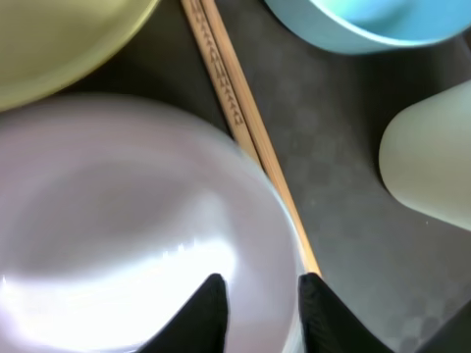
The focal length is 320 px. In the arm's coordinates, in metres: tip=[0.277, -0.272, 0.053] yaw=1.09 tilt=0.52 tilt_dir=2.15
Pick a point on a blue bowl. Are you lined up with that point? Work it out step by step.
Blue bowl: at (347, 25)
Going straight down, the gripper lands at: (228, 253)
Offset right in the image ≈ 0.037 m
Offset up in the image ≈ 0.088 m
Image right, in the arm's axes = (cos(yaw), sin(yaw)) = (cos(1.09), sin(1.09)) = (0.462, 0.887)
Image up, in the arm's axes = (-sin(yaw), cos(yaw)) = (-0.887, 0.462)
Move = offset right * image right + offset up * image up = 0.037 * (0.462, 0.887) + 0.088 * (-0.887, 0.462) = (-0.061, 0.073) m
Goal = tip + move = (0.277, -0.272) + (-0.061, 0.073) = (0.216, -0.199) m
Distance to move = sqrt((-0.061)^2 + 0.073^2) = 0.095 m
Lined up (within 0.02 m)? 0.095 >= 0.02, so no
